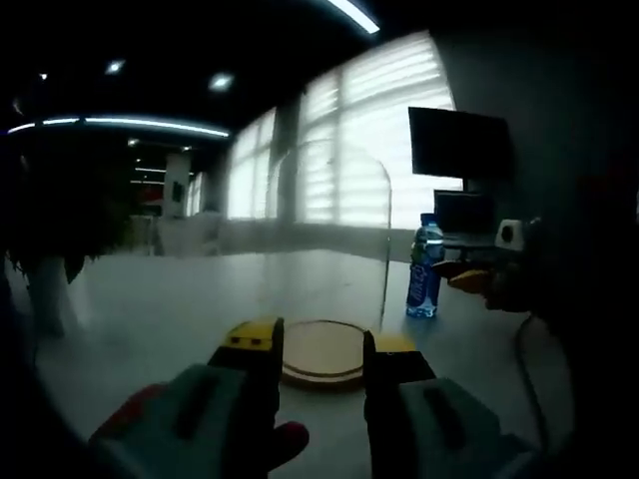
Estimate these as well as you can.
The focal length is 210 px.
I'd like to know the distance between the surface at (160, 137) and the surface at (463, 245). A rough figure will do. 4864 mm
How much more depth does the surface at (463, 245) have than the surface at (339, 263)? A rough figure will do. 504 mm
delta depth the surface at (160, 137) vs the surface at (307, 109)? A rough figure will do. 658 mm
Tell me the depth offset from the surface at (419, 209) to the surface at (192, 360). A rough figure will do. -1179 mm
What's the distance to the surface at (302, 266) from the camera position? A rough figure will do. 217 mm
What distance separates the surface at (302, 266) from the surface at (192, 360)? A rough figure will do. 199 mm
